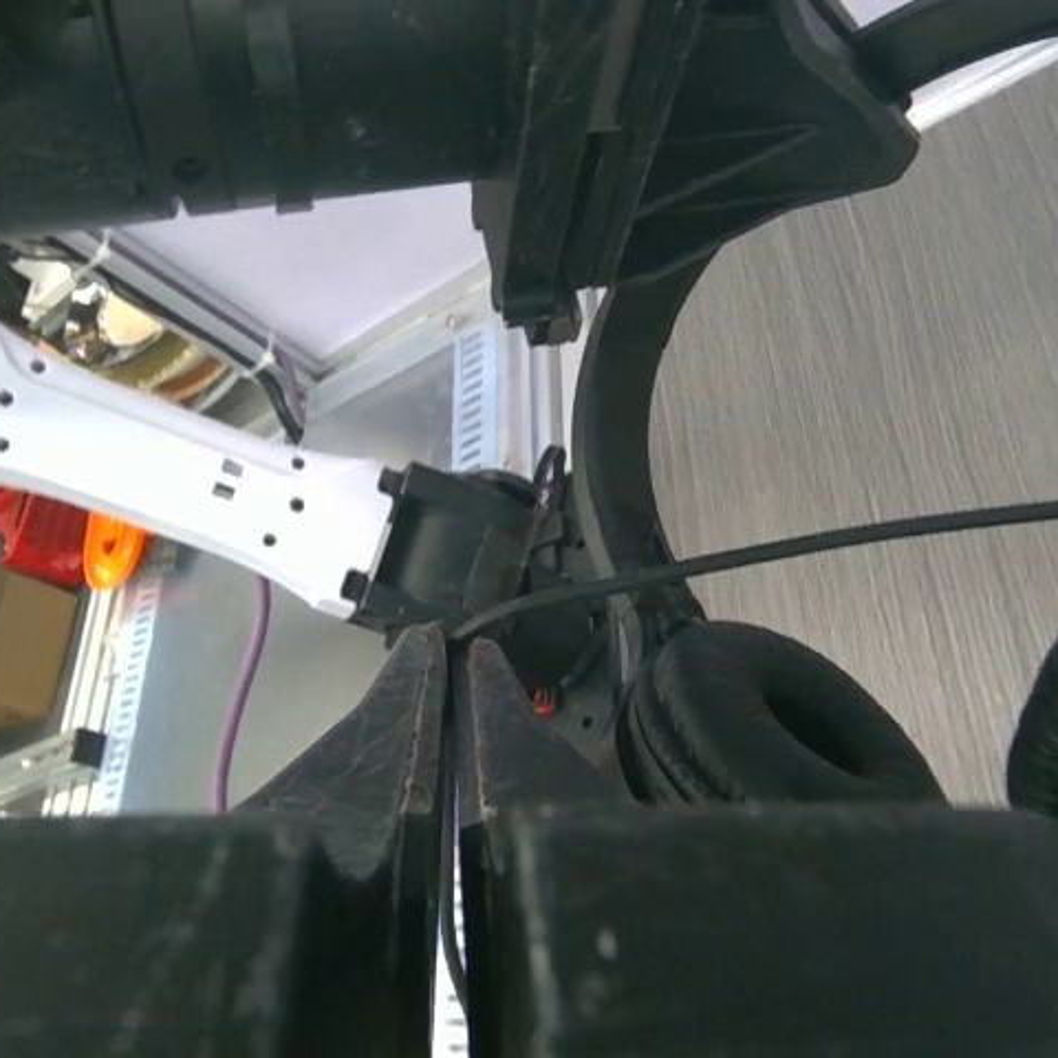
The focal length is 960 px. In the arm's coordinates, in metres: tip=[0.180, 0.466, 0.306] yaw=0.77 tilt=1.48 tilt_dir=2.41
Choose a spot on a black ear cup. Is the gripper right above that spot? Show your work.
Black ear cup: pixel (757, 726)
Where the gripper would land: (960, 939)
Gap right in the picture: about 0.023 m, after correcting for the viewing angle (in raw pixels, the point is left of the landing spot)
Gap up in the picture: about 0.002 m
Picture right, in the arm's axes = (cos(yaw), sin(yaw)) = (cos(0.77), sin(0.77)) = (0.718, 0.696)
Picture up, in the arm's axes = (-sin(yaw), cos(yaw)) = (-0.696, 0.718)
Move = gap right * picture right + gap up * picture up = 0.023 * (0.718, 0.696) + 0.002 * (-0.696, 0.718) = (0.015, 0.017) m
Goal = tip + move = (0.180, 0.466) + (0.015, 0.017) = (0.195, 0.483) m
Distance to move = sqrt(0.015^2 + 0.017^2) = 0.023 m
Lined up (within 0.02 m)? 0.023 >= 0.02, so no
